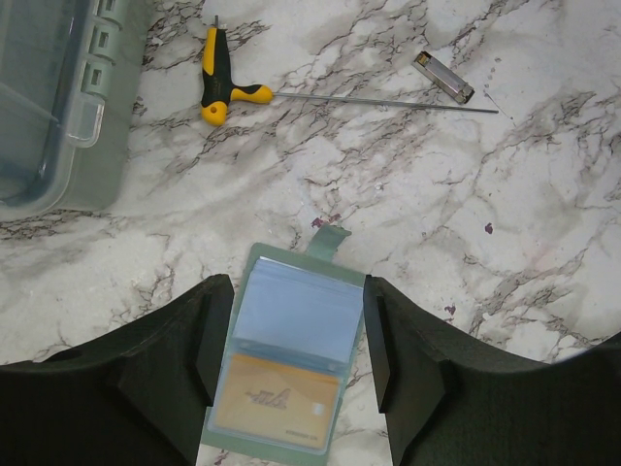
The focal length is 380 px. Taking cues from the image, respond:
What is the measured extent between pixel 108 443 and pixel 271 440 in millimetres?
253

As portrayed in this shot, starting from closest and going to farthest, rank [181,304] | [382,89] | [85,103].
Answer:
[181,304] < [85,103] < [382,89]

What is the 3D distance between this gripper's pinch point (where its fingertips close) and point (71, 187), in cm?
13.3

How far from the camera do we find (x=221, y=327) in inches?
5.18

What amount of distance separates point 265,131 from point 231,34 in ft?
0.284

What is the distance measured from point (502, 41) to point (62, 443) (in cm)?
41.6

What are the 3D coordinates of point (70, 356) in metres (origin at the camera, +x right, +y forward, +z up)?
(-0.046, 0.071, -0.022)

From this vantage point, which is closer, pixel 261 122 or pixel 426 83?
pixel 261 122

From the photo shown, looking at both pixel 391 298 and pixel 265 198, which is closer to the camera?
pixel 391 298

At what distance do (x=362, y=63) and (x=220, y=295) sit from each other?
0.891 ft

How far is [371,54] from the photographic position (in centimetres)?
32.9

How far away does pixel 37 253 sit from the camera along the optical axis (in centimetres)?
28.6

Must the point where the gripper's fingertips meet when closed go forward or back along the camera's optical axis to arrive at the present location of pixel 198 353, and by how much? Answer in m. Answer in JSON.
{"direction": "back", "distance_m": 0.045}

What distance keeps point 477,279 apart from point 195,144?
0.264 meters

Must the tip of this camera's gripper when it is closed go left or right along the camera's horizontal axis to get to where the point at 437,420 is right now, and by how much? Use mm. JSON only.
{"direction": "right", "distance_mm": 28}

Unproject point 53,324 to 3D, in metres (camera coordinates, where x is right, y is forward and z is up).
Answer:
(-0.197, 0.284, -0.066)

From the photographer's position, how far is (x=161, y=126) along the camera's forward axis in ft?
0.994

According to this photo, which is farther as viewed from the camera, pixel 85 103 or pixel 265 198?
pixel 265 198

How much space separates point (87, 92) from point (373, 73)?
8.94 inches

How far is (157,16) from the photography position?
308 millimetres

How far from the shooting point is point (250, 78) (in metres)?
0.315

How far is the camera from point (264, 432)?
28.7 cm

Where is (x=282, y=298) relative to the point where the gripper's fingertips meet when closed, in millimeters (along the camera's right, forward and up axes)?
(-17, 147, -28)

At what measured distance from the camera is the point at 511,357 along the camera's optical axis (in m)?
0.074

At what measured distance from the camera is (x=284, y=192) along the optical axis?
313 millimetres

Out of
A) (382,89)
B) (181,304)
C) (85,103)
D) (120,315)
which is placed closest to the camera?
(181,304)

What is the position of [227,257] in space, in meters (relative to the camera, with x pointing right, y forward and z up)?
(-0.069, 0.304, -0.016)
